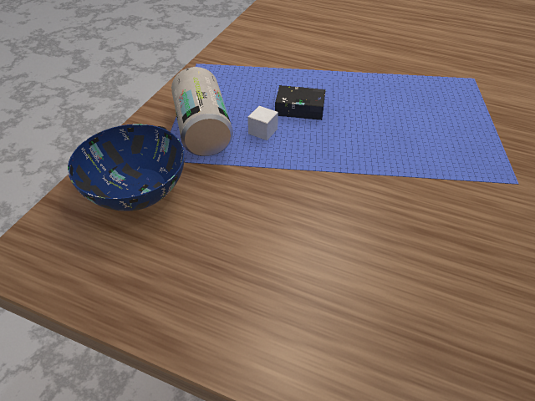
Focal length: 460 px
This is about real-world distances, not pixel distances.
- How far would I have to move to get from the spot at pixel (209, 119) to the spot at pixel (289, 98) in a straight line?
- 0.150 metres
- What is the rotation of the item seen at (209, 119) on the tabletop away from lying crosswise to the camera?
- 76°
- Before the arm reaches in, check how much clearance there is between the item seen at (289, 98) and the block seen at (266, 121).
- 0.026 metres
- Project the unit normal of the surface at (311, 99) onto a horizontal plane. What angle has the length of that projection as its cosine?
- 90°
